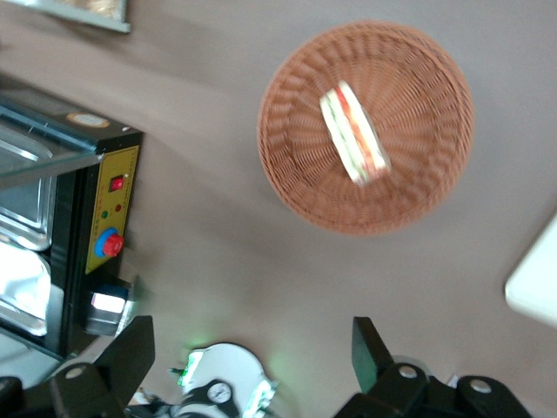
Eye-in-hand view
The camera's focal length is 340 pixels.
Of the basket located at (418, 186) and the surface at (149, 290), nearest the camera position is the basket located at (418, 186).
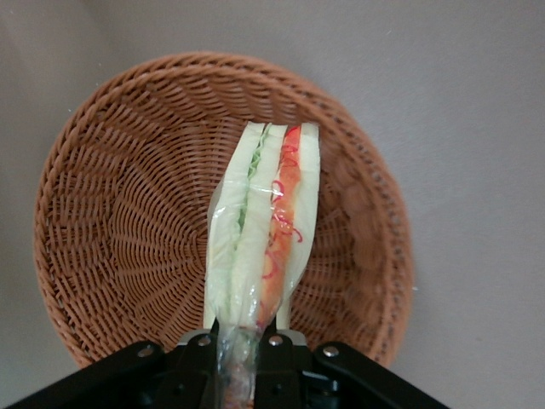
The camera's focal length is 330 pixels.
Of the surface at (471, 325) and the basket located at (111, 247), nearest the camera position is the surface at (471, 325).
